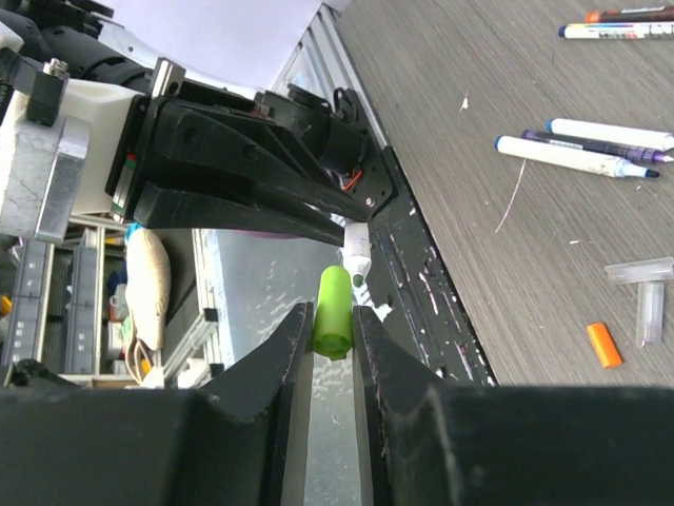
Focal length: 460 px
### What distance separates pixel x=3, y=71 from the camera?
Its depth is about 0.149 meters.

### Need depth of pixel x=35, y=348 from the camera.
It's about 3.146 meters away.

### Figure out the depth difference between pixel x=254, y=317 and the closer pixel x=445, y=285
Around 0.308 meters deeper.

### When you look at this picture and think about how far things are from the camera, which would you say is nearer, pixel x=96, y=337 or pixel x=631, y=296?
It looks like pixel x=631, y=296 is nearer.

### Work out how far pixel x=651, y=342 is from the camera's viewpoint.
0.293 meters from the camera.

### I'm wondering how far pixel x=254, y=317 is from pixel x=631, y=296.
Estimated: 0.563 meters.

